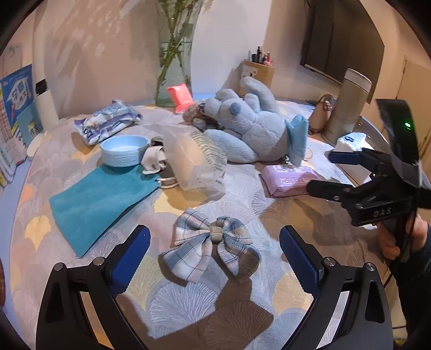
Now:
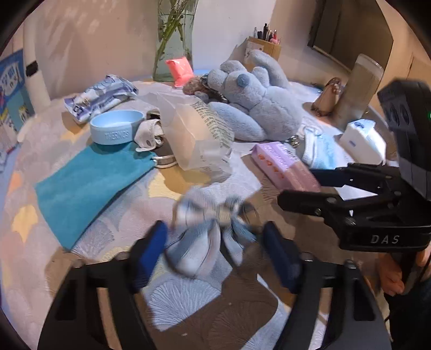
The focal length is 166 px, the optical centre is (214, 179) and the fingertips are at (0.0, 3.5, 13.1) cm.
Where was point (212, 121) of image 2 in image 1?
[207, 148]
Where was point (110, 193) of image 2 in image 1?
[121, 208]
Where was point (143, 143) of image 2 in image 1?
[149, 166]
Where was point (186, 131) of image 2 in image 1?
[185, 157]
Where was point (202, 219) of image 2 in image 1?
[197, 232]
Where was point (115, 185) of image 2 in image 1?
[125, 202]
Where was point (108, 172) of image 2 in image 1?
[118, 190]
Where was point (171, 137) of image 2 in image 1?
[173, 162]
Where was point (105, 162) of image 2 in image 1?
[115, 182]
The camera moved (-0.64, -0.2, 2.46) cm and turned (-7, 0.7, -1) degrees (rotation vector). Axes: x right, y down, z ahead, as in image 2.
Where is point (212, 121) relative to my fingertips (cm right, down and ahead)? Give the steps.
Match in image 1: (207, 148)
Lens distortion: small
With the camera's turn undone = (207, 148) rotated by (7, -0.7, 1) degrees = (205, 126)
Parallax in x = 205 - 212 = -7 px, too small to triangulate
Depth by eye ~ 12.0 cm
Right of the camera ~ -0.1 cm
Down from the camera ~ -4.4 cm
Offset = (right, down, depth) - fingertips = (-0.1, -4.4, 12.0) - (0.0, 3.5, 13.1) = (-0.1, -7.9, -1.1) cm
Would the fingertips close on that exact spot? no
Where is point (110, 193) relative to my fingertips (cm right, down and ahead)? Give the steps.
Match in image 1: (121, 208)
Lens distortion: too large to triangulate
Depth by eye ~ 11.4 cm
Right of the camera ~ -8.3 cm
Down from the camera ~ 1.1 cm
Offset = (right, down, depth) - fingertips = (-8.3, 1.1, 11.4) - (0.0, 3.5, 13.1) = (-8.3, -2.4, -1.7) cm
Would the fingertips close on that exact spot? no
